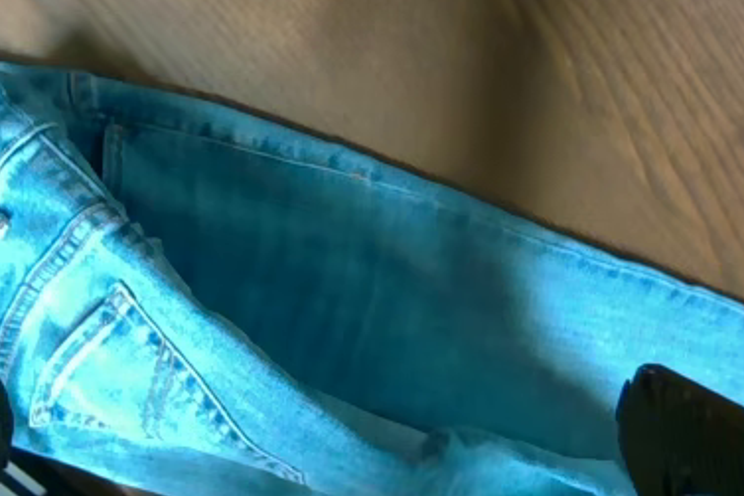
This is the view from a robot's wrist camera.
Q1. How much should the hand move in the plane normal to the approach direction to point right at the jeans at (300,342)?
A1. left: 0.3 in, down: 7.6 in

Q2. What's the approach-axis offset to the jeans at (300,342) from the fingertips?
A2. 9.3 in

